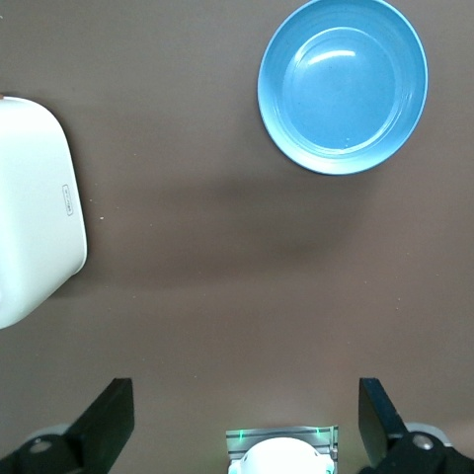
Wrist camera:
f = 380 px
Is the blue plate @ (342, 81) on the right-hand or left-hand side of the white toaster in this picture?
(A) left
(B) right
B
In this photo, would you say the white toaster is down or up from the blue plate @ (342, 81)?
(A) up
(B) down
B
